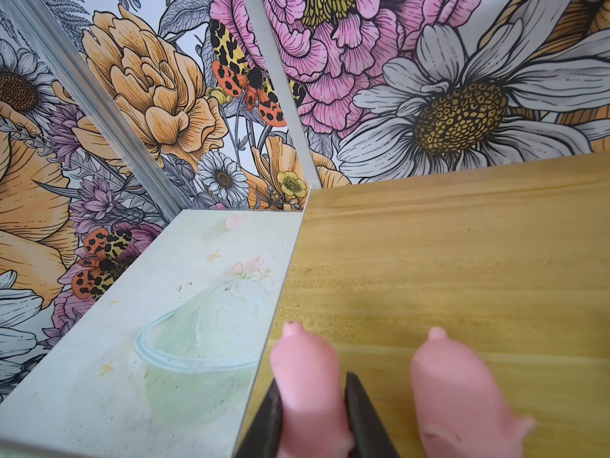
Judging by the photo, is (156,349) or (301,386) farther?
(156,349)

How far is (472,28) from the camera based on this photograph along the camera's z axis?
269mm

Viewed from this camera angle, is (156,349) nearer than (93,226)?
Yes

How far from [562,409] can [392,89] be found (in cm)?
33.7

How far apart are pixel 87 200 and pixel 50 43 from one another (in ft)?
0.825

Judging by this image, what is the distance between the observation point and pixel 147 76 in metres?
0.472

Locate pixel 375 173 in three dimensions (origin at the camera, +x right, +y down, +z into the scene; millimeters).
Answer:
(117, -83, 421)

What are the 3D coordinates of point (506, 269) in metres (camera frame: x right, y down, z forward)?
(0.109, 0.021, 0.133)

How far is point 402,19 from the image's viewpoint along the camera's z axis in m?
0.288

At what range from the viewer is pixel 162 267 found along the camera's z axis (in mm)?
513

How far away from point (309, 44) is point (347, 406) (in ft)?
1.244

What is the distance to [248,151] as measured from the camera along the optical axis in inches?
19.56

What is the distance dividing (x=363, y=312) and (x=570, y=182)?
15.8 centimetres

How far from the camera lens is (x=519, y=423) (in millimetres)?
70

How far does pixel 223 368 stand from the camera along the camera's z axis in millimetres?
323

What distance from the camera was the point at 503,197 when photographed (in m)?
0.168

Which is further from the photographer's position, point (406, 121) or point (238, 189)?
point (238, 189)
